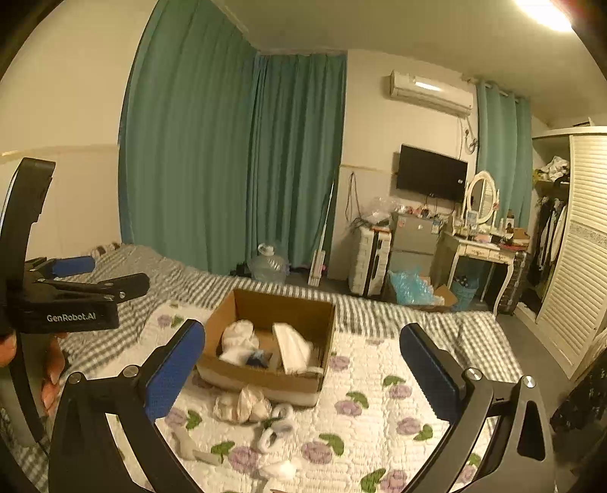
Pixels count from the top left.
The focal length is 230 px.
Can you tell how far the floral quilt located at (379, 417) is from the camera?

1.0 ft

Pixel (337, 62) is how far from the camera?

6.2 ft

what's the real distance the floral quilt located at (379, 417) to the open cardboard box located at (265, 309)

1.1 ft

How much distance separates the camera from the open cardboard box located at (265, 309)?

1.6 ft

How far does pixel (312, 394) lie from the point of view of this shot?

1.0 ft

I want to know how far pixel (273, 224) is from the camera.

8.2 ft

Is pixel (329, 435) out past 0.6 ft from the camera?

Yep

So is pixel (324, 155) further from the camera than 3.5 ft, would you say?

Yep

